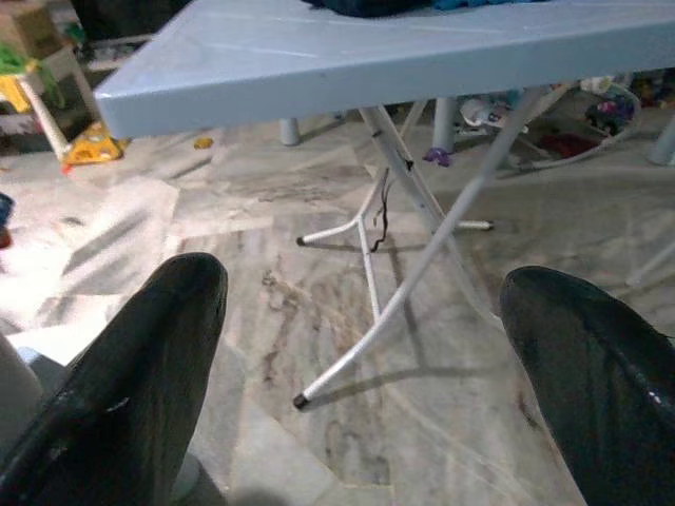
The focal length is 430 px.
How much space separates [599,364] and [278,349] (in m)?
0.984

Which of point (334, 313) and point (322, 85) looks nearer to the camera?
point (322, 85)

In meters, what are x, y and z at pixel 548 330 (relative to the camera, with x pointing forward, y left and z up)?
(0.084, -0.041, -0.016)

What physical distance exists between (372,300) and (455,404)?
0.269 metres

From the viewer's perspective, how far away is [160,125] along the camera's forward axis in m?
0.386

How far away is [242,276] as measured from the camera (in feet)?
3.979

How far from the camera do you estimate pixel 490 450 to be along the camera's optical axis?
80.0 cm

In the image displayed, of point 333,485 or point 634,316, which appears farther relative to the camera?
point 333,485

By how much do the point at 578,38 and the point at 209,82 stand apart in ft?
1.040

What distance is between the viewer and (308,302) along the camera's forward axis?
1.117 m

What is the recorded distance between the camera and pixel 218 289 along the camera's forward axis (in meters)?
0.095

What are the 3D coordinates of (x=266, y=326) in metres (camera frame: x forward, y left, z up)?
(1.068, 0.186, -0.188)

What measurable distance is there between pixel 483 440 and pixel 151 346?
878 millimetres

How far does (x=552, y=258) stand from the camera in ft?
3.821

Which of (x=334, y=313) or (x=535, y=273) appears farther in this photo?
(x=334, y=313)

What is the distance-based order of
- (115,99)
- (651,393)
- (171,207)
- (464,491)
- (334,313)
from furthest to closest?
(171,207), (334,313), (464,491), (115,99), (651,393)

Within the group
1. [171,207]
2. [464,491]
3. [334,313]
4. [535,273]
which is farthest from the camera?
[171,207]

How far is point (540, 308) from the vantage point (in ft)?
0.284

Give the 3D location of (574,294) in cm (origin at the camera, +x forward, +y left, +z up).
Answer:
(7.9, -4.3, -0.8)

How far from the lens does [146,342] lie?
0.065 m

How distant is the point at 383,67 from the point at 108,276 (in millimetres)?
1198

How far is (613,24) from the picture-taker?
14.42 inches

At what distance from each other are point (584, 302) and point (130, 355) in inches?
2.97
